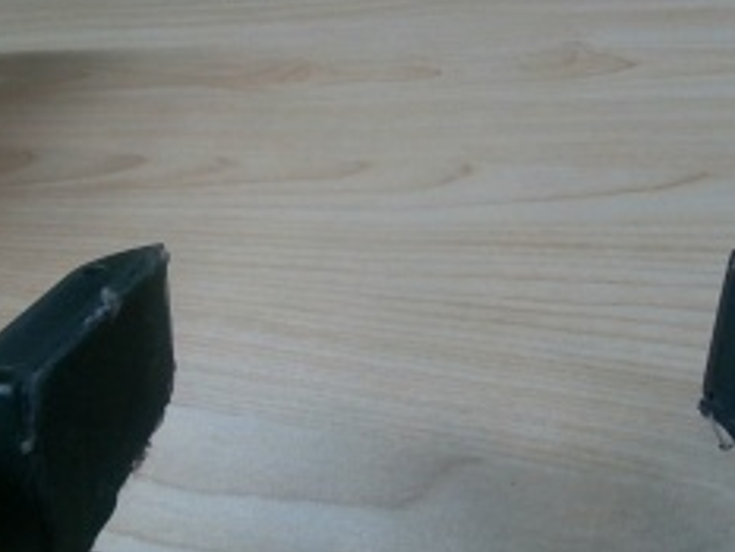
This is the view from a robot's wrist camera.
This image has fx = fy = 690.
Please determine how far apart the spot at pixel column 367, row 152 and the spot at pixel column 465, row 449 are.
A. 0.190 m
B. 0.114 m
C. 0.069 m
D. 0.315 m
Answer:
B
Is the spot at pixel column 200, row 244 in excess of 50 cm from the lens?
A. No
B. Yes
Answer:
A
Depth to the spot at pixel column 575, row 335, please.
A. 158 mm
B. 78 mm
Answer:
A
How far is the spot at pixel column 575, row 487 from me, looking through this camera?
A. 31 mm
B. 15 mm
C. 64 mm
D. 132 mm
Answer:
D
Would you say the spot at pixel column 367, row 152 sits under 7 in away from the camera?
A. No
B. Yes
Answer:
A
